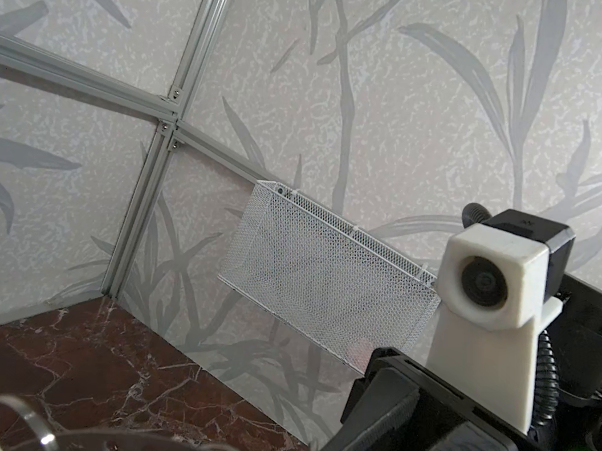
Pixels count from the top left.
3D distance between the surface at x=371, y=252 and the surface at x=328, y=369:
0.241 metres
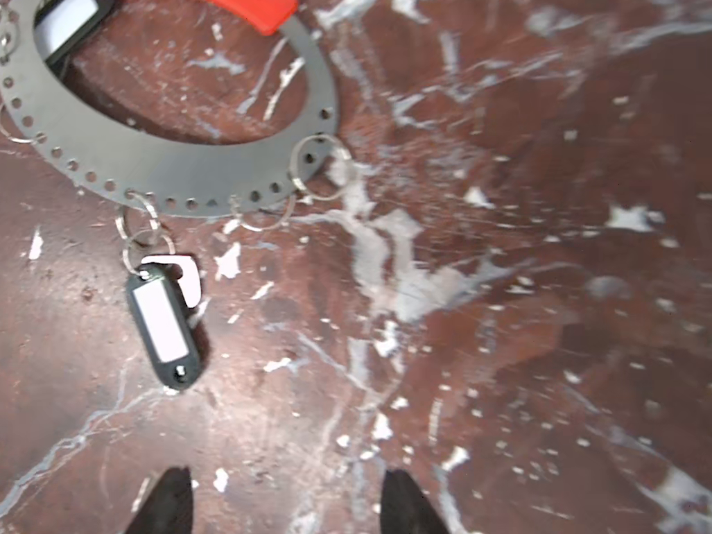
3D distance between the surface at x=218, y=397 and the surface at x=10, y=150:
0.129 metres
